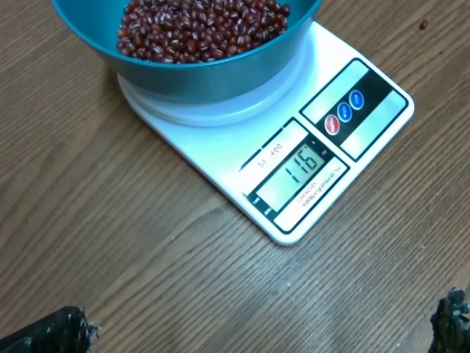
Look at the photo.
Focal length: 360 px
How far forward is the white scale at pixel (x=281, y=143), measured from the fingertips along where the gripper points?
Still 178 mm.

How far does the camera sit from the blue bowl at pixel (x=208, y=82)?
About 199 mm.

Say the move that gets the fingers lined up with the blue bowl.
Go 31 mm to the left and 43 mm up.

